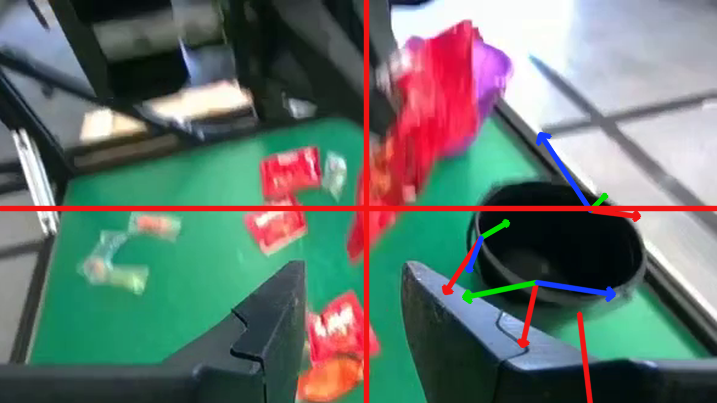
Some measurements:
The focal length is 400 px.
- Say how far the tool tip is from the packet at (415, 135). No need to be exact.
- 0.05 metres.
